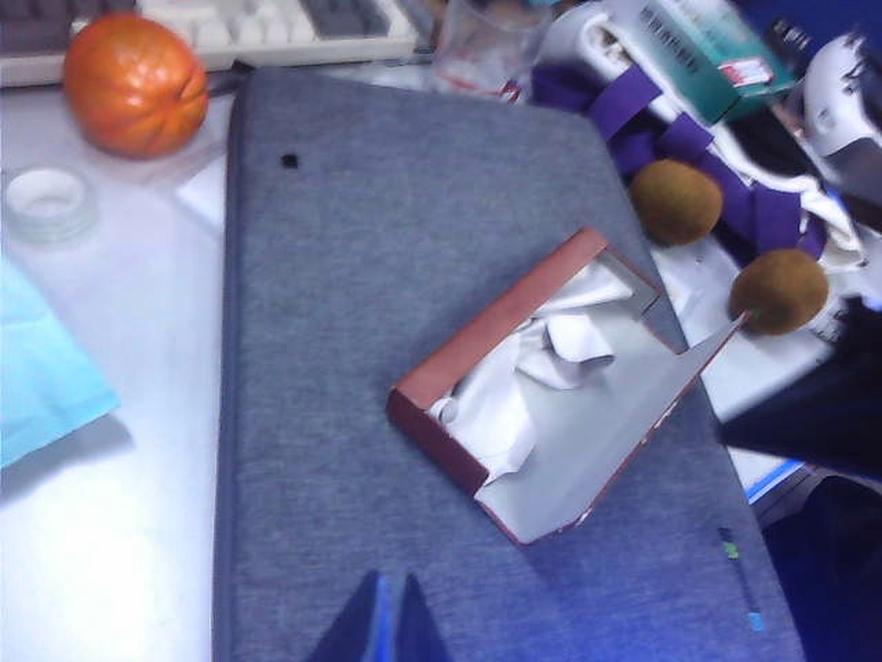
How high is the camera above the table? It's 30.0 centimetres up.
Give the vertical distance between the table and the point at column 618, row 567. Its height is 2.5 centimetres.
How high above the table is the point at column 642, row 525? Its height is 2.5 centimetres.
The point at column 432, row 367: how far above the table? Its height is 5.5 centimetres.
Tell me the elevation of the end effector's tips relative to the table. The tips are 20.2 centimetres up.
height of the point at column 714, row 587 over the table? It's 2.7 centimetres up.
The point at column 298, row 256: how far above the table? Its height is 2.7 centimetres.
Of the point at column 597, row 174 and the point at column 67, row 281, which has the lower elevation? It's the point at column 67, row 281.
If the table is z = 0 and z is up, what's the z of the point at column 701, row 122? It's 5.9 centimetres up.
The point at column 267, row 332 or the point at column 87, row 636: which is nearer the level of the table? It's the point at column 87, row 636.
